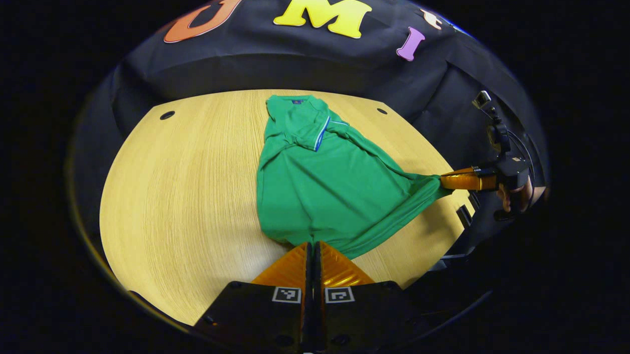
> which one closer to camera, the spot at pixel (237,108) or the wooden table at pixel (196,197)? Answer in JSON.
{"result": "wooden table at pixel (196,197)"}
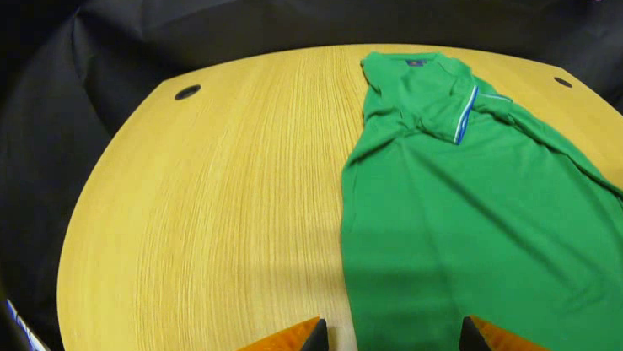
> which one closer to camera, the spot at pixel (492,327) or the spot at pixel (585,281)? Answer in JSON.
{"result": "spot at pixel (492,327)"}
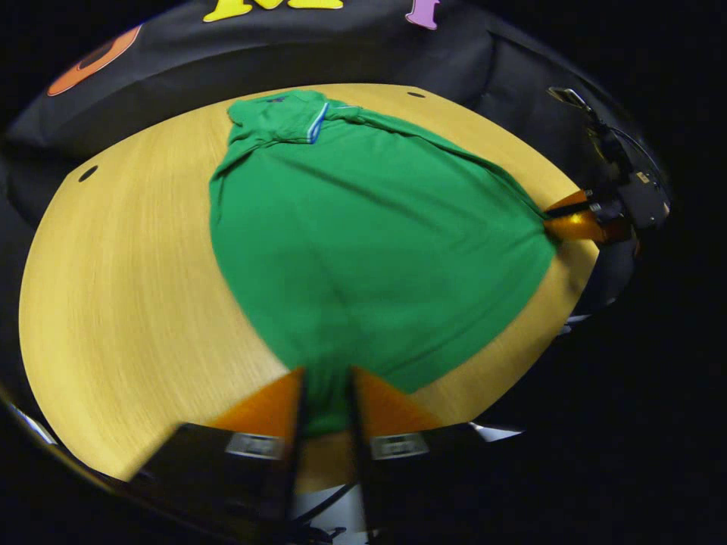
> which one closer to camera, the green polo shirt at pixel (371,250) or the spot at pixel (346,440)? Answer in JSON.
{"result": "spot at pixel (346,440)"}
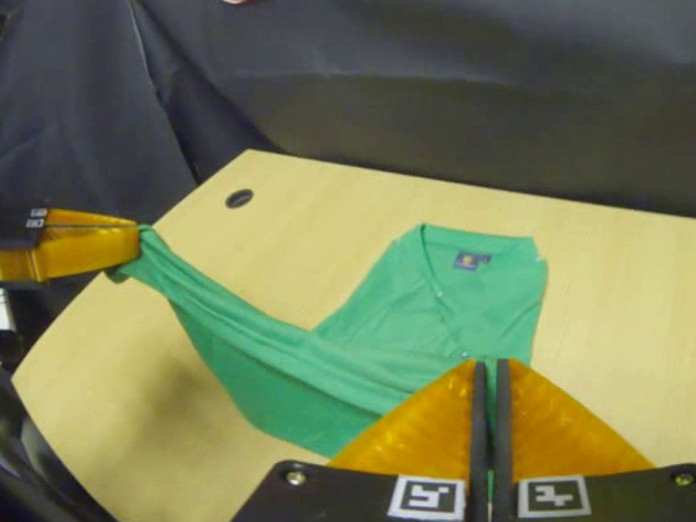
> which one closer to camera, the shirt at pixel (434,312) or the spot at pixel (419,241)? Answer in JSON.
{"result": "shirt at pixel (434,312)"}
